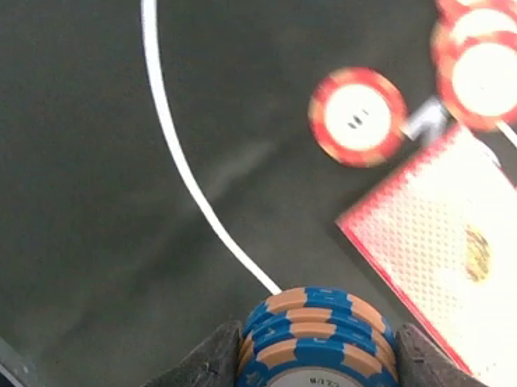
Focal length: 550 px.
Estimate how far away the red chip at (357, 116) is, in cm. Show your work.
True size: about 4.3 cm
Endpoints: (323, 82), (394, 153)
Size in the image = sqrt((394 - 323)^2 + (153 - 82)^2) = 100 px
Depth = focal length * true size / size in the image = 550 * 4.3 / 100 = 23.6 cm
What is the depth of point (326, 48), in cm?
23.1
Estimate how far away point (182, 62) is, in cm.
24.0
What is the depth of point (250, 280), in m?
0.27
